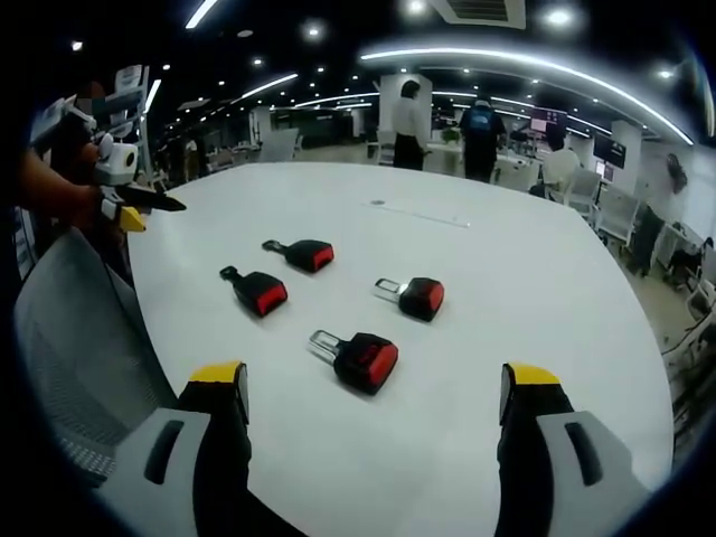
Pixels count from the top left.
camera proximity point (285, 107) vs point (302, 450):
Point (302, 450)
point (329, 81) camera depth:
464.3 cm
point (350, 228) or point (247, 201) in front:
Point (350, 228)
